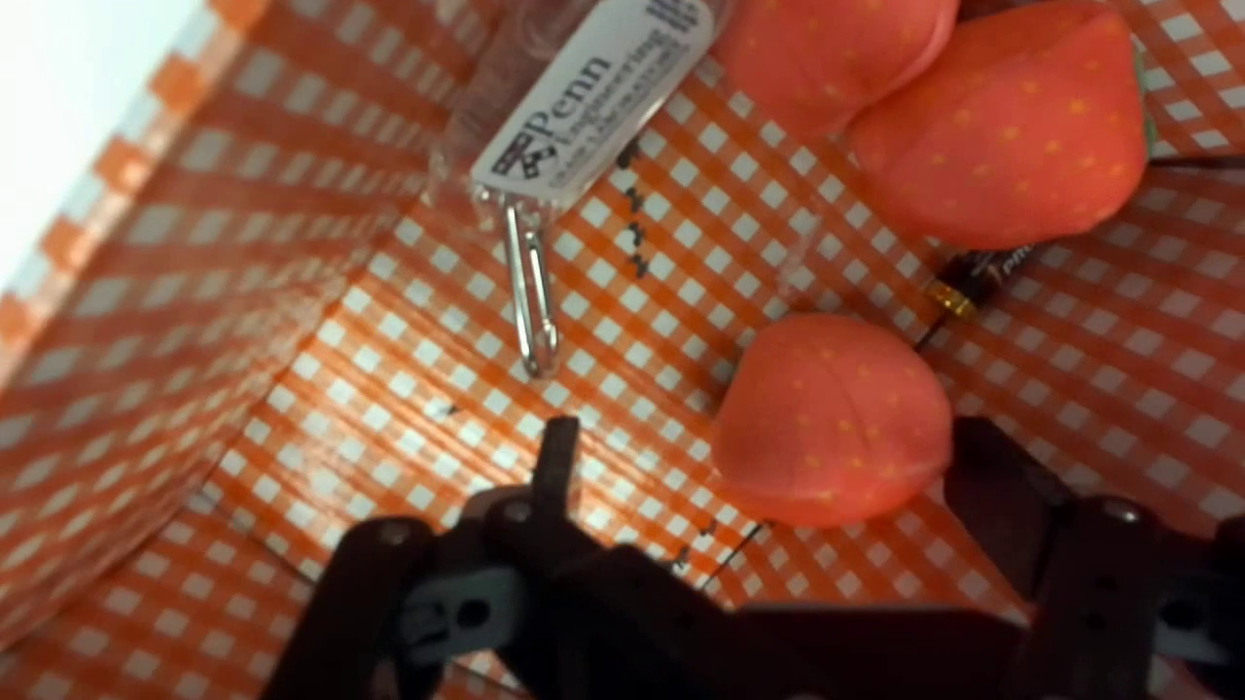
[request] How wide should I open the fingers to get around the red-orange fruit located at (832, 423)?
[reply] 4.9 cm
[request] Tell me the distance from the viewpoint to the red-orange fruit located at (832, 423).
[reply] 14.6 cm
